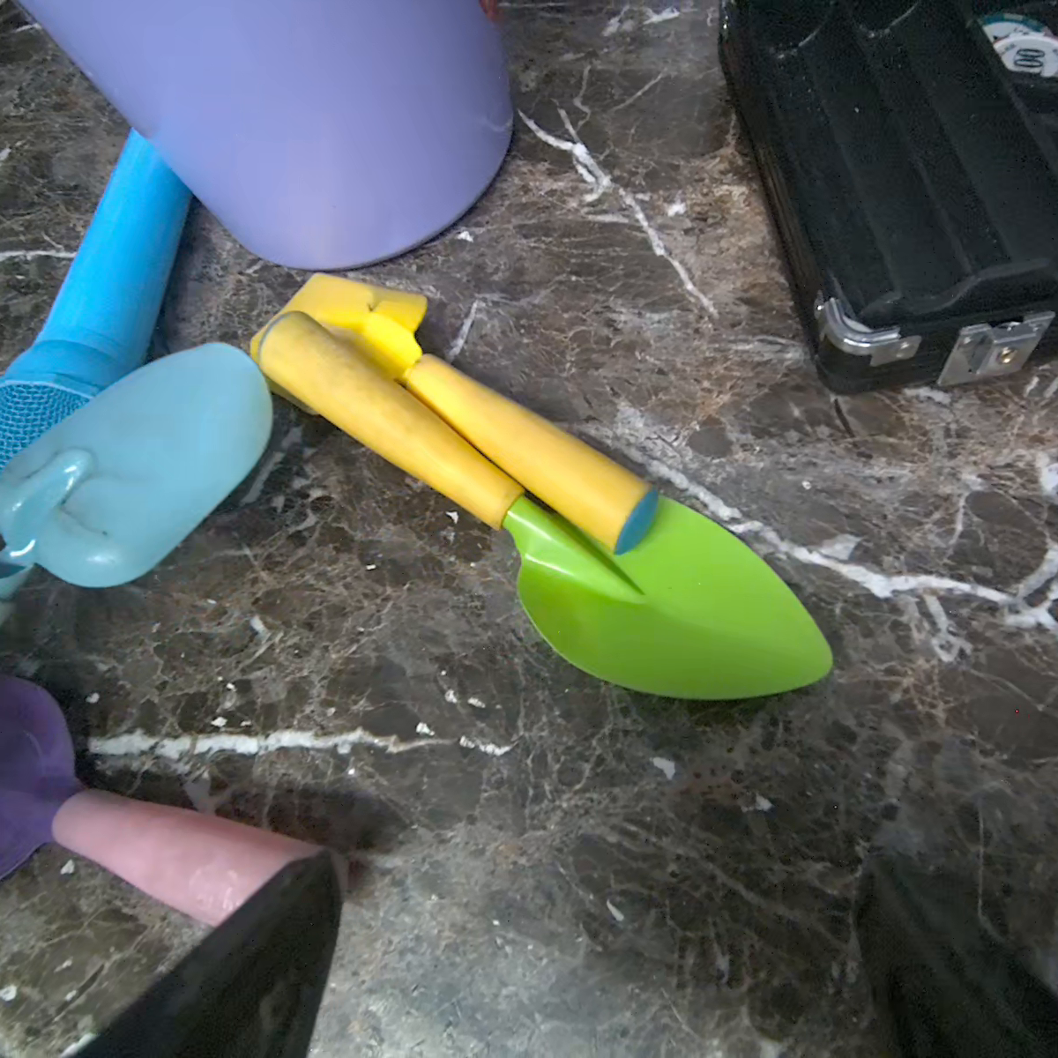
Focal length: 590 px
Estimate, in the real 3D scene, the distance from the green trowel at (677, 619) to the wooden handle at (307, 358). Reply in plain English.
Approximately 16.0 centimetres.

The wooden handle at (307, 358) — how long is it? Reply in plain English.
It's about 11.6 centimetres long.

Planning a pinch grasp: is the wooden handle at (307, 358) narrower than the 0.9 centimetres finger gap?
no

what is distance of the green trowel to the camera
Reply in plain English.
Looks like 19.3 centimetres.

